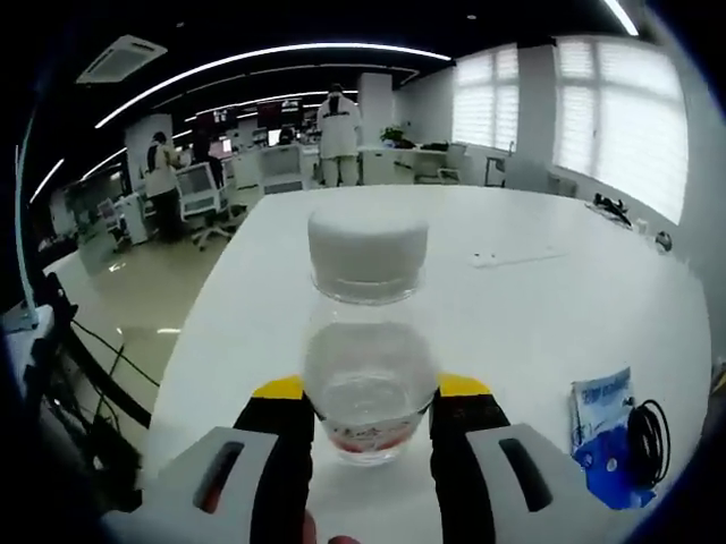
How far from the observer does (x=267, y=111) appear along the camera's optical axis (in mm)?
2379

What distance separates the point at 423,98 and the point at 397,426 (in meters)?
6.13

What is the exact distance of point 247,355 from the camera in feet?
0.74

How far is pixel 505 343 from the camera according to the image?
9.28 inches

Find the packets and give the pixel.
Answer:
(599, 422)

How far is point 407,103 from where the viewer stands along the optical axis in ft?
17.34

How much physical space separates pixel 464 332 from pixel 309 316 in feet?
0.60

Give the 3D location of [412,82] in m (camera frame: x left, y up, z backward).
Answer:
(-1.067, 4.929, -4.793)

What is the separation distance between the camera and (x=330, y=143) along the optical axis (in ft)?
7.49

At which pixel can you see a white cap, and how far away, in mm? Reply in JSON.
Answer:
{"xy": [369, 255], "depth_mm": 58}

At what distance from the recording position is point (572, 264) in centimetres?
38.7

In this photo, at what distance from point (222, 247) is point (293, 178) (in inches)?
40.52

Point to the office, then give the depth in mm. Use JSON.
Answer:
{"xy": [335, 119], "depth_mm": 2148}

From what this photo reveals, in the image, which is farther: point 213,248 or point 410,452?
point 213,248

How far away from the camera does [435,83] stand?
391.5cm

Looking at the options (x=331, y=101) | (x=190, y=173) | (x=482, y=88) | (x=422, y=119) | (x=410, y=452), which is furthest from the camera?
(x=422, y=119)

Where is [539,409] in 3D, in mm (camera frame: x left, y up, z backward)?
(-161, -133, -159)

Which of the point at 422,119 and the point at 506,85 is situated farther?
the point at 422,119

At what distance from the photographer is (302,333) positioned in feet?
0.84

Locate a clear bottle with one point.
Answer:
(369, 380)

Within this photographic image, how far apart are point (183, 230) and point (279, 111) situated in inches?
77.64
